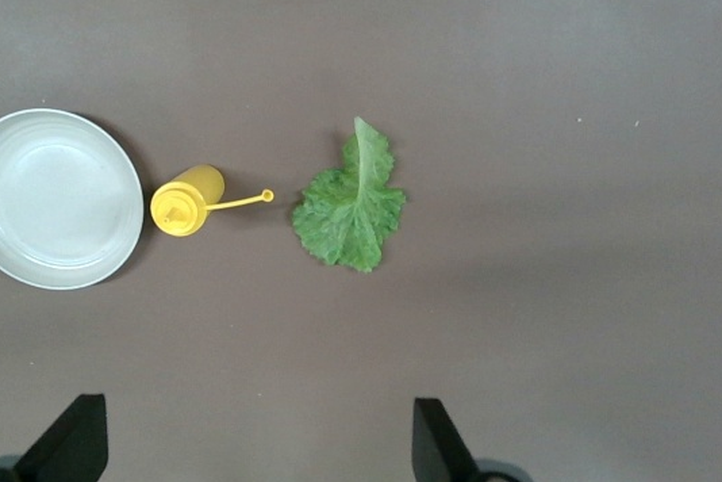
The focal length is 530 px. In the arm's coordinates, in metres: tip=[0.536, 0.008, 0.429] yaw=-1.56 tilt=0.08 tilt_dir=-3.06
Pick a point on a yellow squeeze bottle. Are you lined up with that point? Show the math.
Yellow squeeze bottle: at (183, 202)
Where the gripper would land: (283, 195)
Error right in the image ≈ -0.080 m
Error up in the image ≈ 0.020 m
Image right, in the arm's axes = (cos(yaw), sin(yaw)) = (cos(-1.56), sin(-1.56)) = (0.011, -1.000)
Image up, in the arm's axes = (-sin(yaw), cos(yaw)) = (1.000, 0.011)
Move = error right × image right + error up × image up = -0.080 × (0.011, -1.000) + 0.020 × (1.000, 0.011) = (0.019, 0.080) m
Target = tip + move = (0.536, 0.008) + (0.019, 0.080) = (0.555, 0.088) m
Distance to move = √(0.019² + 0.080²) = 0.082 m
Lined up (within 0.02 m)? 0.082 ≥ 0.02, so no
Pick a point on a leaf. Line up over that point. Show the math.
Leaf: at (348, 210)
Where the gripper would land: (283, 195)
Error right in the image ≈ 0.070 m
Error up in the image ≈ -0.014 m
Image right, in the arm's axes = (cos(yaw), sin(yaw)) = (cos(-1.56), sin(-1.56)) = (0.011, -1.000)
Image up, in the arm's axes = (-sin(yaw), cos(yaw)) = (1.000, 0.011)
Move = error right × image right + error up × image up = 0.070 × (0.011, -1.000) + (-0.014) × (1.000, 0.011) = (-0.013, -0.070) m
Target = tip + move = (0.536, 0.008) + (-0.013, -0.070) = (0.523, -0.062) m
Distance to move = √((-0.013)² + (-0.070)²) = 0.071 m
Already lined up (within 0.02 m)? 0.071 ≥ 0.02, so no
